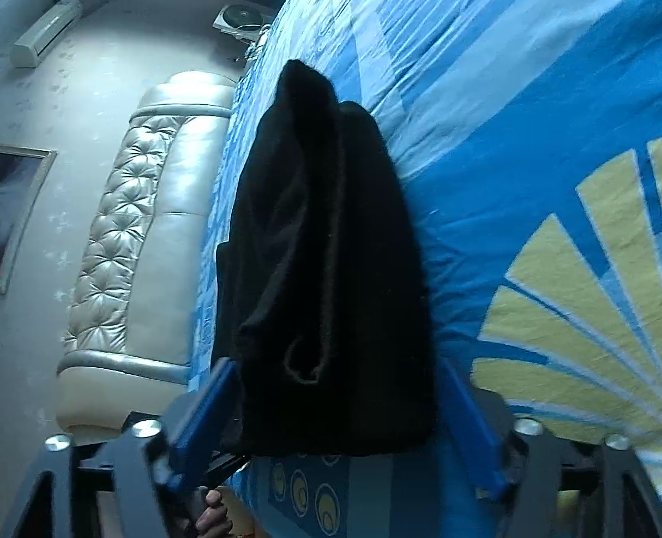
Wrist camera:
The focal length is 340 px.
- Is the padded cream headboard near [143, 249] nearer the camera than the bedspread near [584, 139], or is it the reverse?
= bedspread
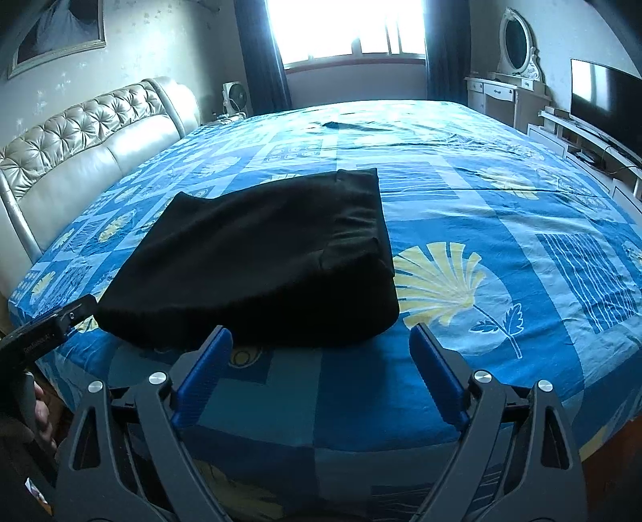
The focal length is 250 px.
- Is pixel [287, 77] nearer the camera than pixel [313, 251], or is it the reverse?
= pixel [313, 251]
